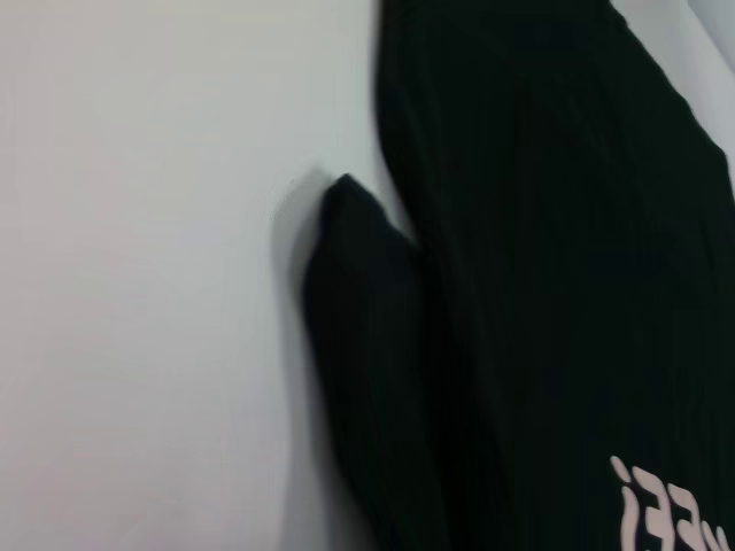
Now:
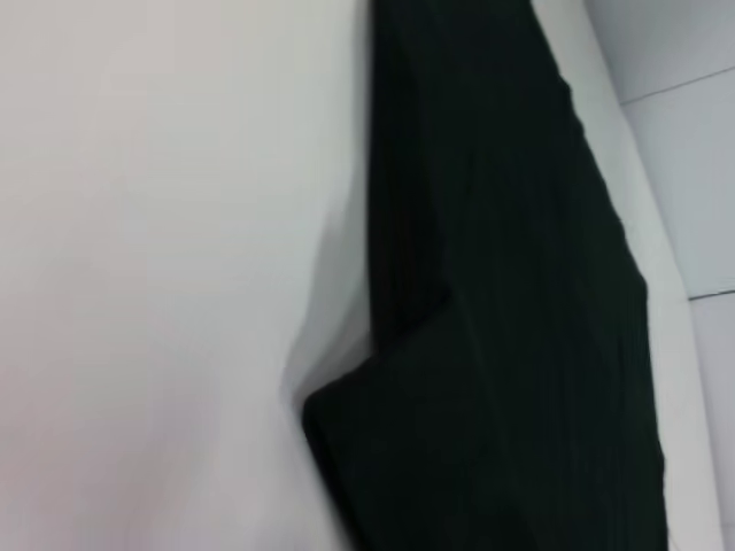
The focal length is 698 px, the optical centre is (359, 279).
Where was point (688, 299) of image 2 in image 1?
out of view
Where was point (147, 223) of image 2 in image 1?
[241, 309]
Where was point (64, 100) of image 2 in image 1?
[154, 238]
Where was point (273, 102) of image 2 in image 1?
[312, 153]
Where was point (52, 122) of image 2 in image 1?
[150, 261]
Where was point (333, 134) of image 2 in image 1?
[370, 155]
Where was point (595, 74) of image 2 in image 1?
out of view
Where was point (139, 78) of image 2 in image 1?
[201, 190]
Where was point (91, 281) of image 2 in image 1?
[214, 375]
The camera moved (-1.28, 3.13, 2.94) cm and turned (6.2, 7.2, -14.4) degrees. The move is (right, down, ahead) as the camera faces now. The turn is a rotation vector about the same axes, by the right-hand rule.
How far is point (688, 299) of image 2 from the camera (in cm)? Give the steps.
Match in image 1: out of view, so can't triangulate
Estimated depth ≈ 116.6 cm
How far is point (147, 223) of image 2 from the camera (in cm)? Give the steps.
Match in image 1: (241, 309)
Lens distortion: small
Without the rotation = (241, 309) rotated by (-6.2, -7.2, 14.4) degrees = (134, 344)
Disparity in y = 344 − 223 = 121 px
Pixels from centre = 344 − 279 = 65 px
Depth = (focal length × move down − pixels from centre × move ahead) / disparity = (698 × 3.13 − 65 × 2.94) / 121 = (2184.74 − 191.1) / 121 = 1993.64 / 121 = 16.5 cm
